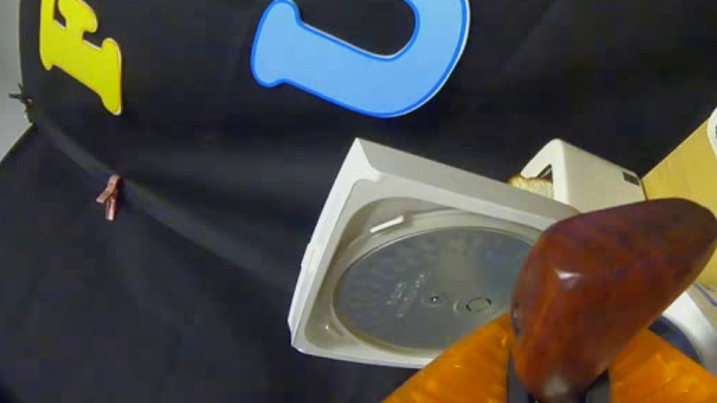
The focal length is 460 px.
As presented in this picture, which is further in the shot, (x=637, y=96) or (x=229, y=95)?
(x=229, y=95)

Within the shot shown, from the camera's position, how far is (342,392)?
1.007m

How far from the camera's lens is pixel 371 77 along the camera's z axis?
0.609 meters

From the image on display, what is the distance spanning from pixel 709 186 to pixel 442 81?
0.387 meters

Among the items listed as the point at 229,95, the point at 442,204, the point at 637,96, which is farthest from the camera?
the point at 229,95

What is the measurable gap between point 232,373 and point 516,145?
0.956 metres

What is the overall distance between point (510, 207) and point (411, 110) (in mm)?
394

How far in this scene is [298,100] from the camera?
675 millimetres

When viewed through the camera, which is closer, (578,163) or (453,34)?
(578,163)

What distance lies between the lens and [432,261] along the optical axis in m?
0.309

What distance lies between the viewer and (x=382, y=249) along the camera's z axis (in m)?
0.303

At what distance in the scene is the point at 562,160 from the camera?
481mm

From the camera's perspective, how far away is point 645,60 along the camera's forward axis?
0.462 meters

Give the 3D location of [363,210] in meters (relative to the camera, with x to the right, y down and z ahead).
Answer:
(0.003, 0.006, 0.274)

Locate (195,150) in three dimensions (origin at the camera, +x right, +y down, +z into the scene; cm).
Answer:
(-31.2, -8.5, 79.0)

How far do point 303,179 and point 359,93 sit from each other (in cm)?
20.3

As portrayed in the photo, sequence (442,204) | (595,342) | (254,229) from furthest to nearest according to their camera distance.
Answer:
1. (254,229)
2. (442,204)
3. (595,342)

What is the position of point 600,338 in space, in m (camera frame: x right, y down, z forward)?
(0.047, 0.036, 0.081)

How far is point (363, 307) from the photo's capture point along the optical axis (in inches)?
14.01

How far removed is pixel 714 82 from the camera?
1.449ft

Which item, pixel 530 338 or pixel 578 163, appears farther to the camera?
pixel 578 163

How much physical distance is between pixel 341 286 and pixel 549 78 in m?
0.418

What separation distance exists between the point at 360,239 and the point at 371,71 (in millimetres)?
380
